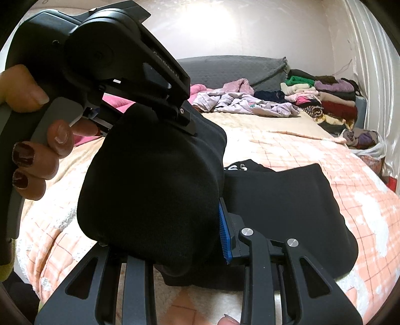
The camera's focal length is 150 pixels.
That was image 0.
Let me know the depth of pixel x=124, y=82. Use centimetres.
About 8.0 centimetres from the camera.
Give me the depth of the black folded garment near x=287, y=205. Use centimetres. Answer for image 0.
Looks like 20.2 centimetres.
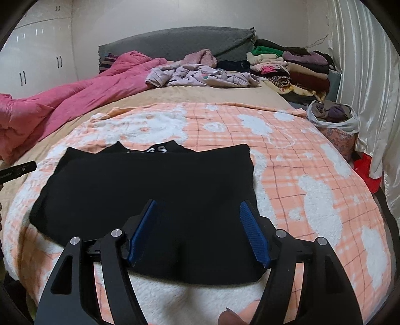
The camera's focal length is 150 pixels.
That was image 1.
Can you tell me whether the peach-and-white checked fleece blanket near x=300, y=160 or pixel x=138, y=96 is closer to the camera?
The peach-and-white checked fleece blanket near x=300, y=160 is the nearer one.
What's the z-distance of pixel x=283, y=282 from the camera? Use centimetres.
Roughly 4.0 centimetres.
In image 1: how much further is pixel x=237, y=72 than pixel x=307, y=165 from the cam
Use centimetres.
by 109.5 centimetres
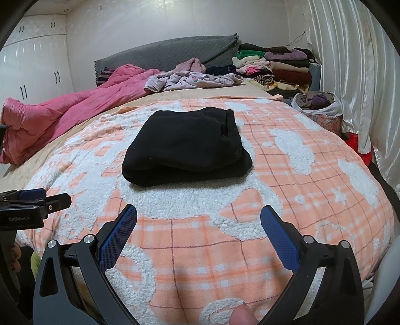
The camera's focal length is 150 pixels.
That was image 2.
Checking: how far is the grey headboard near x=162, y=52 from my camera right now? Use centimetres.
164.8 centimetres, roughly.
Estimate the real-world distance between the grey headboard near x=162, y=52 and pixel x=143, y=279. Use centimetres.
I'd say 228.4 centimetres.
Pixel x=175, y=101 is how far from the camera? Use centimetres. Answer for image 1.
60.7 centimetres from the camera.
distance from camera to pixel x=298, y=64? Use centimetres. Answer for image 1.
It's about 107.6 centimetres away.
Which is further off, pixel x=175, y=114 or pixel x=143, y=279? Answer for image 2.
Pixel x=175, y=114 is more distant.
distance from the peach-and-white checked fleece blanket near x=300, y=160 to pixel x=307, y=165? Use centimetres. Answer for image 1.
They're about 2.1 centimetres apart.
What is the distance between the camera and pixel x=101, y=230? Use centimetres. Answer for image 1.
16.2 centimetres.
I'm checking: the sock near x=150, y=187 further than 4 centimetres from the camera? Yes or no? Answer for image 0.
Yes
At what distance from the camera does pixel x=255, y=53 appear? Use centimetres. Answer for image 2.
It's roughly 133.9 centimetres from the lens.
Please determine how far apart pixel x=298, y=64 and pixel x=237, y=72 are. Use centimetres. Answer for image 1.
Estimated: 70.1 centimetres.
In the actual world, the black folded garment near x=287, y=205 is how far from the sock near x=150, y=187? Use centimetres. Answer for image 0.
~21.1 centimetres
